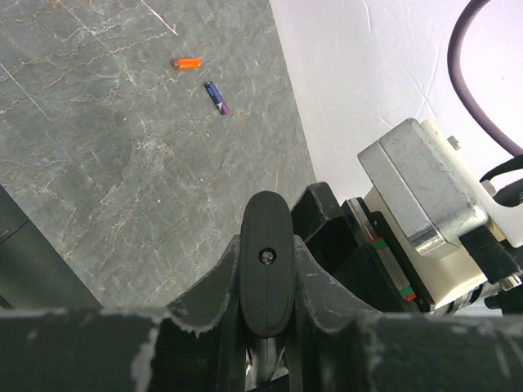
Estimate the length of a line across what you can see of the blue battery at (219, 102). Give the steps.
Physical span ≈ 4.2 cm
Opposite edges: (208, 83), (226, 114)
Span in pixels = √((226 − 208)² + (114 − 83)²) = 36 px
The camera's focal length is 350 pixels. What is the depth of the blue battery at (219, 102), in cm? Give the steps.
Distance = focal length × physical span / span in pixels = 350 × 4.2 / 36 = 40.8 cm
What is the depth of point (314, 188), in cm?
17.1
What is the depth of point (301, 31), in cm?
68.6
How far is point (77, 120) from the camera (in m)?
0.253
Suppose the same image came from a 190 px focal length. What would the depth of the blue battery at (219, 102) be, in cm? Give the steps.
Distance = focal length × physical span / span in pixels = 190 × 4.2 / 36 = 22.2 cm
